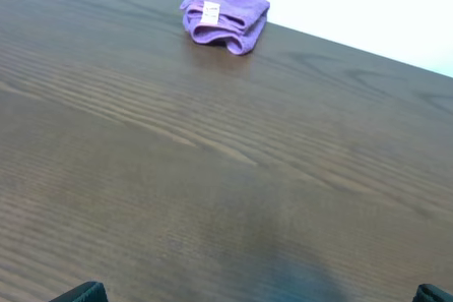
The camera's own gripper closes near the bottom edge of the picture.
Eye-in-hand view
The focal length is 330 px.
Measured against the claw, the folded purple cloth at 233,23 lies left.
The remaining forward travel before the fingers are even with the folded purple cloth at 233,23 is 40.7 cm.
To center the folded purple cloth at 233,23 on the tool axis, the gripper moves 3.0 cm to the left and 7.1 cm up.
